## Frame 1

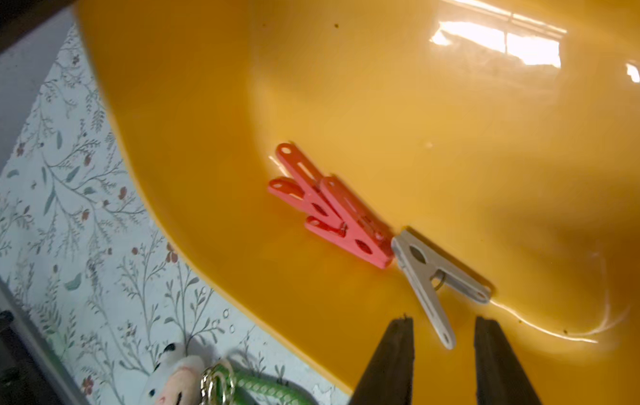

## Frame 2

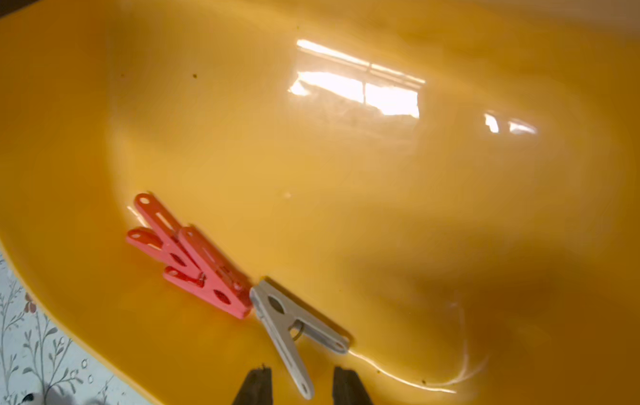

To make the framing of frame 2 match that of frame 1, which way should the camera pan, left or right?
Left

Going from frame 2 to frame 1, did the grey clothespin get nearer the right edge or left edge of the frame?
Right edge

